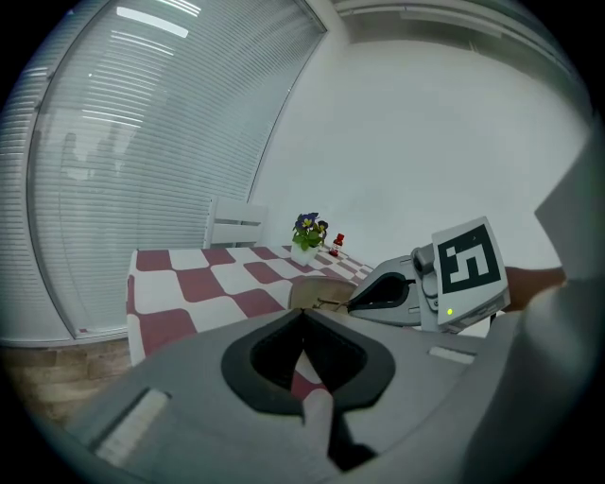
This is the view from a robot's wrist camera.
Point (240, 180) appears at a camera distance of 71.0 centimeters.
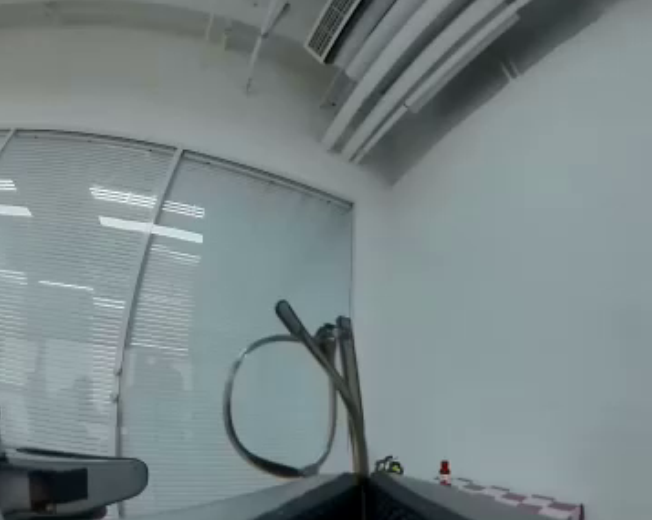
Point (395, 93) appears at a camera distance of 153.1 centimeters.
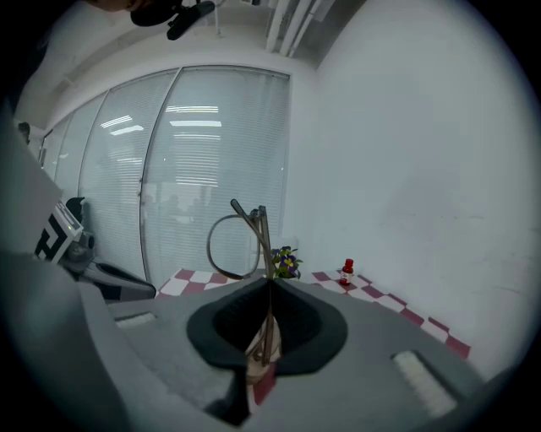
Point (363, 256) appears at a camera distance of 50.3 centimeters.
